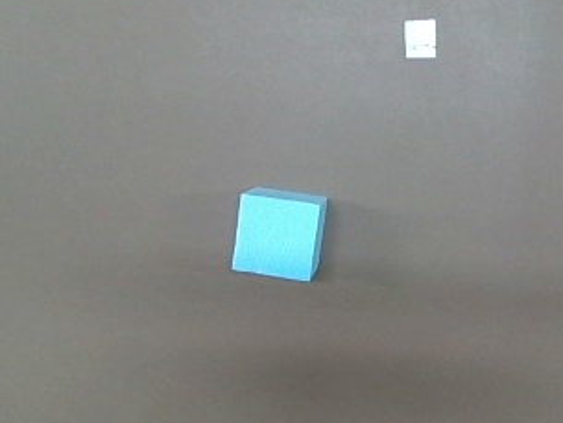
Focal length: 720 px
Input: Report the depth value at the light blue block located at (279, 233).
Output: 54.0 cm.
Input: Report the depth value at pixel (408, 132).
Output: 57.4 cm.
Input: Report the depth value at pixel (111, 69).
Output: 60.7 cm.
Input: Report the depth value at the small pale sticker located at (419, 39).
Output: 56.3 cm.
